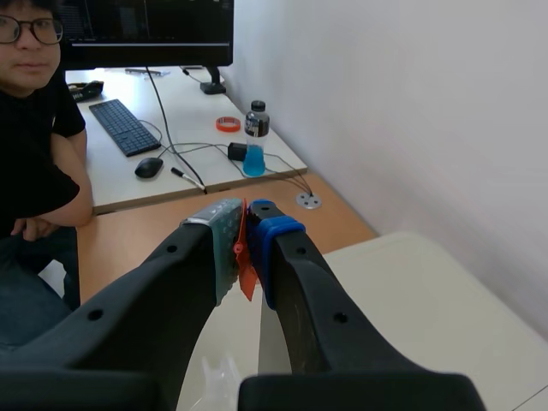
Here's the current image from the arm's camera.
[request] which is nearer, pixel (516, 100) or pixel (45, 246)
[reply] Pixel (516, 100)
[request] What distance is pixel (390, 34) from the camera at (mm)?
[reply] 706 millimeters
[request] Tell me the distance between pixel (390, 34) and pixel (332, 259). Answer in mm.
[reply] 510 millimeters
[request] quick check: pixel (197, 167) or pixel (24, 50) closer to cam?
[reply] Pixel (24, 50)
